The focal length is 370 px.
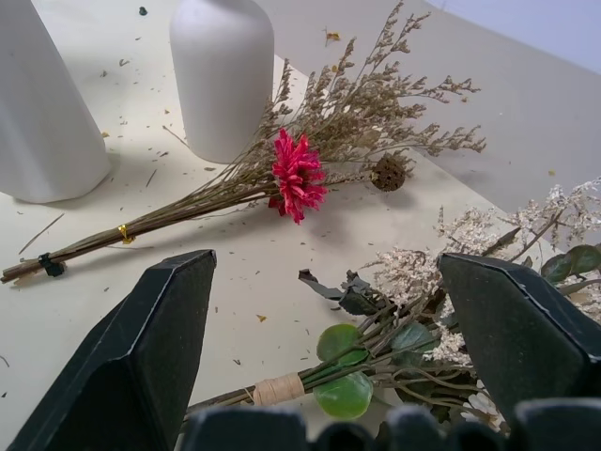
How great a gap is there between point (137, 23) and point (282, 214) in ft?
1.325

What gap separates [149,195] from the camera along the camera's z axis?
280 mm

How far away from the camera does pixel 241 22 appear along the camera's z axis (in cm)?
24.5

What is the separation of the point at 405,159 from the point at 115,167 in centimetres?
25.1

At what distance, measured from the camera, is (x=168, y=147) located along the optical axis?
0.321 m

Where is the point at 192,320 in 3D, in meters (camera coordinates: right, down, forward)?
(-0.023, 0.022, 0.084)

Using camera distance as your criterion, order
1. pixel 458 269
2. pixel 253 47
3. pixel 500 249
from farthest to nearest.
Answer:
pixel 253 47 > pixel 500 249 > pixel 458 269

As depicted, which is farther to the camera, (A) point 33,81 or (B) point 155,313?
(A) point 33,81

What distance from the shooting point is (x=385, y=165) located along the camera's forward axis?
312 mm

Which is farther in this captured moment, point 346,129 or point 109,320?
point 346,129

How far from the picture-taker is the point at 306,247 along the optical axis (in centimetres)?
26.2

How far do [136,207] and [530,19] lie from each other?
605 mm

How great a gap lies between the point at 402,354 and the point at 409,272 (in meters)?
0.042

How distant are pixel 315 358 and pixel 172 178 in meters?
0.178

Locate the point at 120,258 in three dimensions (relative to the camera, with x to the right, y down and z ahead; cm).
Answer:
(-11.4, 2.2, 24.0)

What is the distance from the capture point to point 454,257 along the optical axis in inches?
3.83

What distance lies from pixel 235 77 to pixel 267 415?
251mm

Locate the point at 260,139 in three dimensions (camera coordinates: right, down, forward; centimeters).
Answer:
(-2.6, -6.4, 27.8)

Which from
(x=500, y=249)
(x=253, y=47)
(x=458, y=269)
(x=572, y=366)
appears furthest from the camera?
(x=253, y=47)

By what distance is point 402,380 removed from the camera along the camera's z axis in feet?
0.599

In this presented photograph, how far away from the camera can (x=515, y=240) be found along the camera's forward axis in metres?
0.192

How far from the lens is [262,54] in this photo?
0.264m

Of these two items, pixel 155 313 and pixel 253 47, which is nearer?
pixel 155 313
